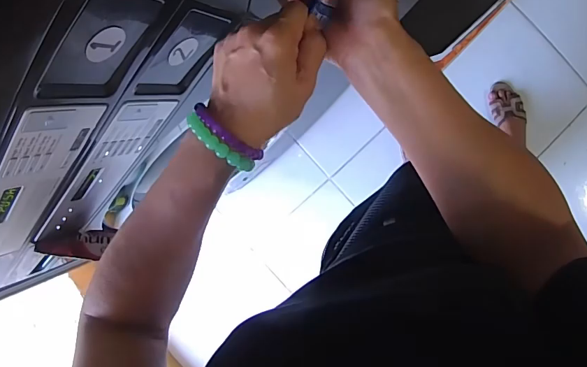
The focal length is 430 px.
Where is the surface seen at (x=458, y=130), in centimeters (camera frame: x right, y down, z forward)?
(12.1, -3.6, 29.8)

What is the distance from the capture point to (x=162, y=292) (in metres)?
0.340

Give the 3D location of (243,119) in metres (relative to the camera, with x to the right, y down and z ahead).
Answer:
(-0.035, -0.045, 0.301)

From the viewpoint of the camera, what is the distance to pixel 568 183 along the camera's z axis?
3.672ft

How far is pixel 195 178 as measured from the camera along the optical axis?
307 mm

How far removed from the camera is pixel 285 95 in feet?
0.988

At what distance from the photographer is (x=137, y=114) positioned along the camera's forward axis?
1.507ft

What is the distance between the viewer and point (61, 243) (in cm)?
54.4

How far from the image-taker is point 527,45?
106.4cm

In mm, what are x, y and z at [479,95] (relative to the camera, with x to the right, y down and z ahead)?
(552, -245, 1168)

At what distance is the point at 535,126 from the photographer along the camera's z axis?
1.116 metres

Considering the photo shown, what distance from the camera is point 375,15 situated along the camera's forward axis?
295 millimetres

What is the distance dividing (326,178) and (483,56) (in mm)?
610
